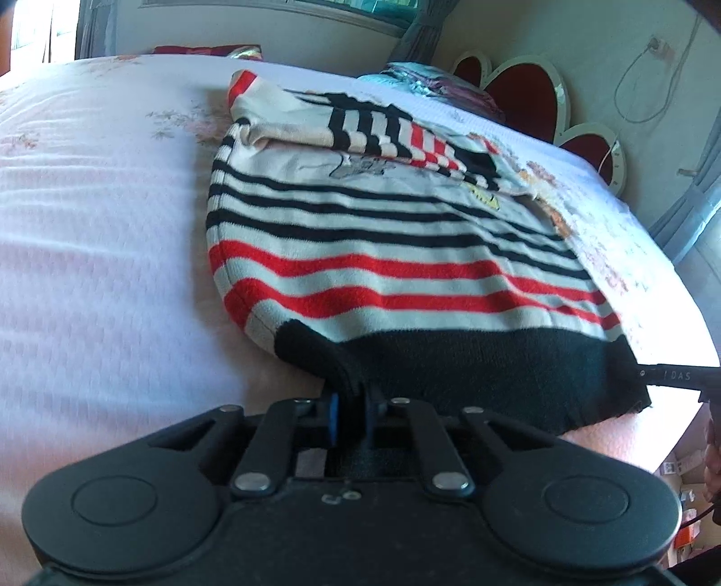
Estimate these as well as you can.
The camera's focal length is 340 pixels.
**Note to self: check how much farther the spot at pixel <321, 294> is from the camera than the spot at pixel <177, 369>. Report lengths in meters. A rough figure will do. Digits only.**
0.05

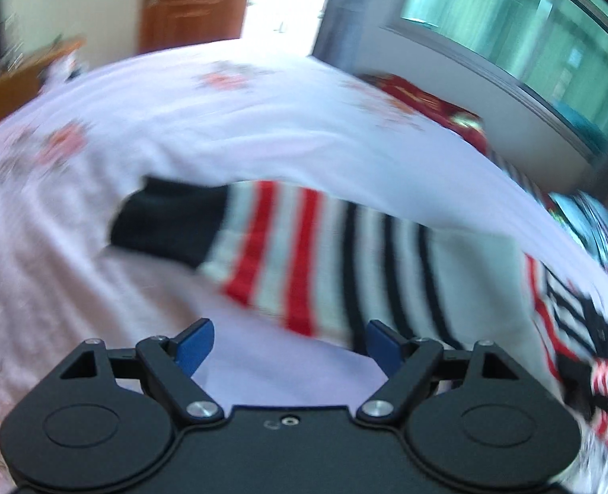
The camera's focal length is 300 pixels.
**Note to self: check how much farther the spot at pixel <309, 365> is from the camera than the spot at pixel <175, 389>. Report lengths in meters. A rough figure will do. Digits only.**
0.09

